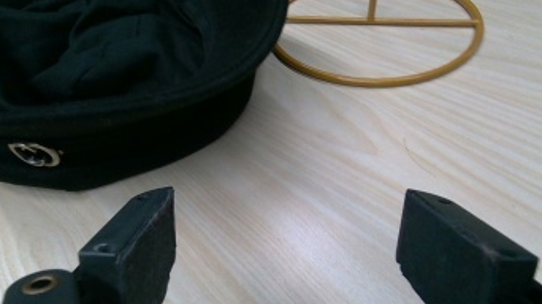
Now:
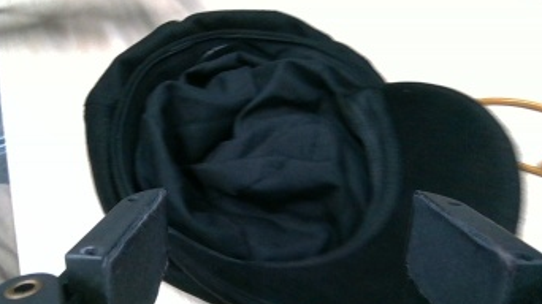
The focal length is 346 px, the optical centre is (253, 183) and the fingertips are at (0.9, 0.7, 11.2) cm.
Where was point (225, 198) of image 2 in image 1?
[66, 102]
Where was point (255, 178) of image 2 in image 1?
[83, 69]
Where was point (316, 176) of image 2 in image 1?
[137, 51]
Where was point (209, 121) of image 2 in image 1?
[40, 39]
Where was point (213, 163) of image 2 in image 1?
[47, 71]
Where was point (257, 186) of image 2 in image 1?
[86, 76]
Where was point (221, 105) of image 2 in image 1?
[46, 21]
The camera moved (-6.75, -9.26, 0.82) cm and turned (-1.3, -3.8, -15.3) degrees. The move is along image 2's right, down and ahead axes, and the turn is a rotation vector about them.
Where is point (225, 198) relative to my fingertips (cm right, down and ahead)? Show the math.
Match in image 1: (66, 102)
Lens distortion: small
Corrected for the turn = (66, 102) rotated by (1.3, 3.8, 15.3) degrees = (121, 54)
Shift in y = 54 - 198 = -144 px
Pixels from centre = 54 - 183 = -129 px
Depth = (focal length * move down - pixels from centre * move ahead) / shift = (346 * (-9.26) - (-129) * 0.82) / (-144) = (-3203.96 - (-105.78)) / (-144) = -3098.18 / (-144) = 21.5 cm
Right of the camera = (x - centre x) * depth / focal length = (225 - 253) * 21.5 / 346 = -1.7 cm
Down from the camera = (y - centre y) * depth / focal length = (198 - 183) * 21.5 / 346 = 0.9 cm
Offset = (right, down, depth) - fingertips = (-1.7, 0.9, 21.5) - (0.9, 0.7, 11.2) = (-2.6, 0.2, 10.3) cm
Between the fingers? no
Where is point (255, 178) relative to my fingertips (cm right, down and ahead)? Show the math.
Match in image 1: (83, 69)
Lens distortion: small
Corrected for the turn = (83, 69) rotated by (1.3, 3.8, 15.3) degrees = (145, 26)
Shift in y = 26 - 178 = -152 px
Pixels from centre = 26 - 183 = -157 px
Depth = (focal length * move down - pixels from centre * move ahead) / shift = (346 * (-9.26) - (-157) * 0.82) / (-152) = (-3203.96 - (-128.74)) / (-152) = -3075.22 / (-152) = 20.2 cm
Right of the camera = (x - centre x) * depth / focal length = (255 - 253) * 20.2 / 346 = 0.1 cm
Down from the camera = (y - centre y) * depth / focal length = (178 - 183) * 20.2 / 346 = -0.3 cm
Offset = (right, down, depth) - fingertips = (0.1, -0.3, 20.2) - (0.9, 0.7, 11.2) = (-0.8, -1.0, 9.0) cm
Between the fingers? no
